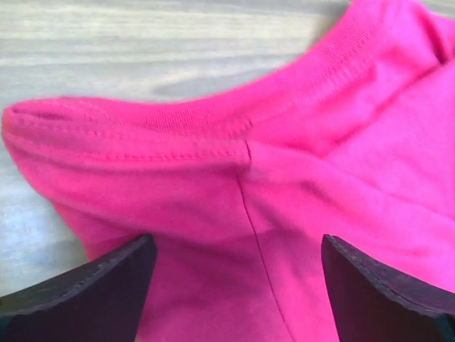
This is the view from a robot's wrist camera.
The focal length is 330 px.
Operator: What direction, left or right, puts the gripper in line with the bright crimson-pink cloth t-shirt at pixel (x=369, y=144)?
Robot: right
Operator: How far must the jaws travel forward to reach the level of the bright crimson-pink cloth t-shirt?
Robot: 6.1 cm
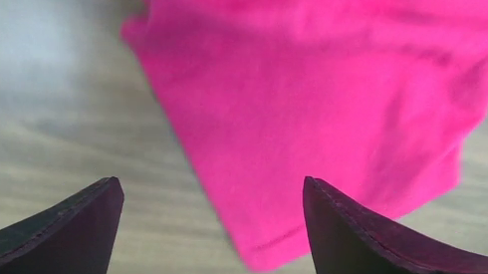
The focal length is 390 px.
Operator: What direction, left or right, puts the gripper in line with the pink cloth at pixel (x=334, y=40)?
Robot: right
Operator: How far must the jaws travel forward to reach the level of the pink cloth?
Robot: 7.7 cm
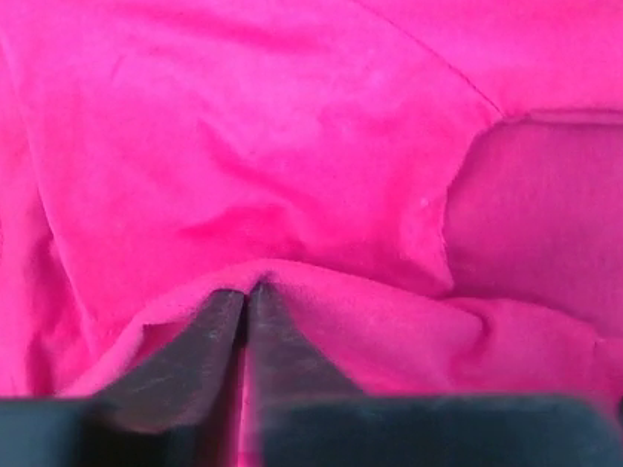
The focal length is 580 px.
Operator: What direction, left or right, puts the gripper in line with the pink cloth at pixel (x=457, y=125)?
Robot: right
Operator: How far must the jaws travel forward to reach the level of the pink cloth?
Robot: 7.6 cm
